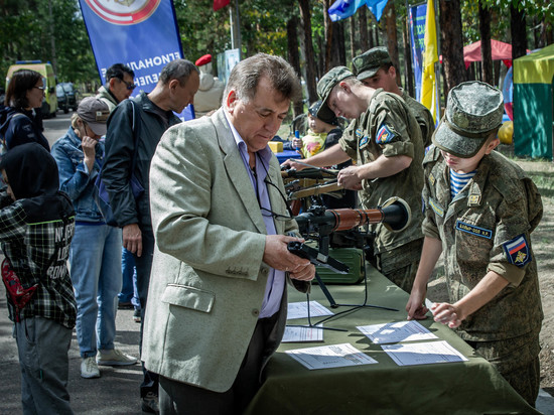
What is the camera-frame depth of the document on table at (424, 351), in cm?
232.8
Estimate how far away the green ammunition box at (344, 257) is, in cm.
342.4
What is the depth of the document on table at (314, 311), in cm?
294.8
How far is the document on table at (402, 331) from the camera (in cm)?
257.2
